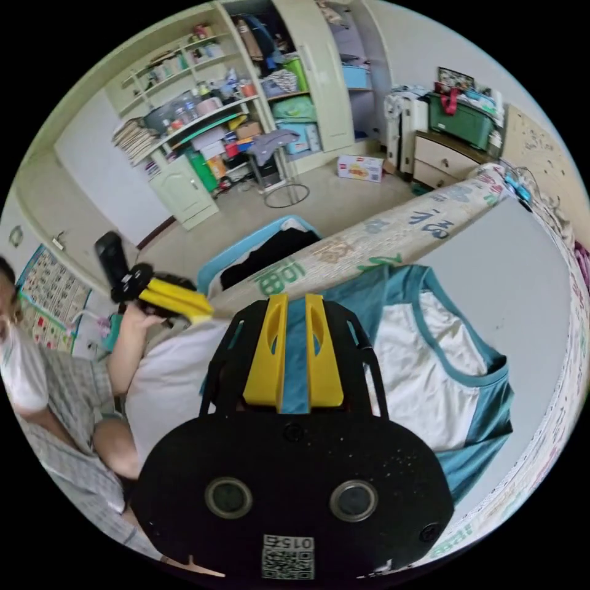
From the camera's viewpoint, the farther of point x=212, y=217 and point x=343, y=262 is point x=212, y=217.
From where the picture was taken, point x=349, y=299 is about thirty-seven centimetres away.
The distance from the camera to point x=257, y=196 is two hundred twenty-two centimetres.
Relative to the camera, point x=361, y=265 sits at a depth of forty-six centimetres.
